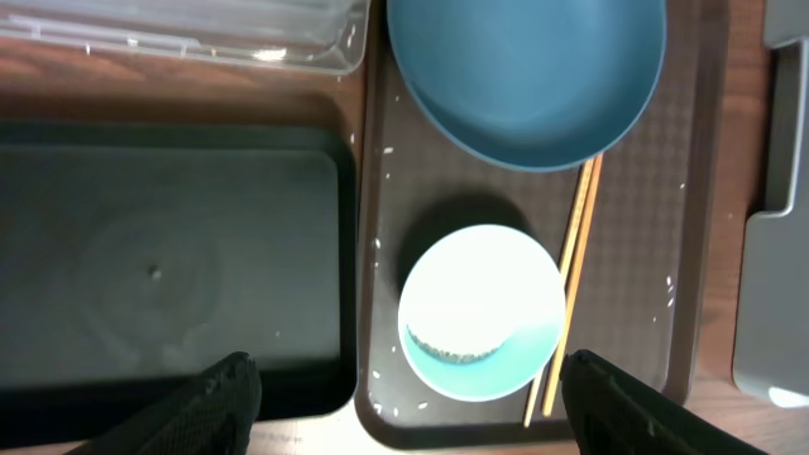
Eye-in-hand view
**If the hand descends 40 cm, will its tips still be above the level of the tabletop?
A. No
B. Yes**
A. No

